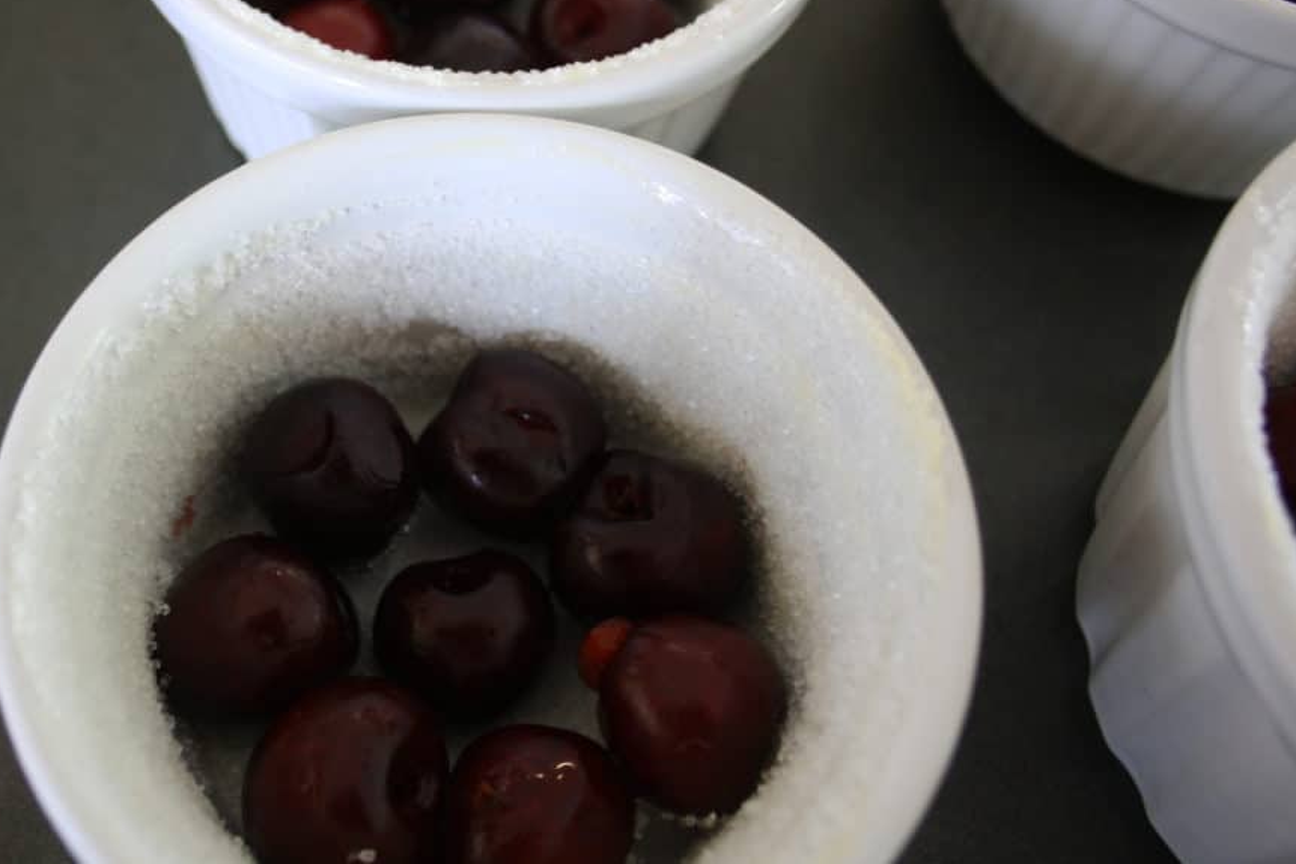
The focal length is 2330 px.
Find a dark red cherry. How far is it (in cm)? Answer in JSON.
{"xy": [252, 628], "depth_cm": 25.7}
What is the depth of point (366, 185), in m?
0.268
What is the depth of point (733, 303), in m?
0.269
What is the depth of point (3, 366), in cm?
31.0
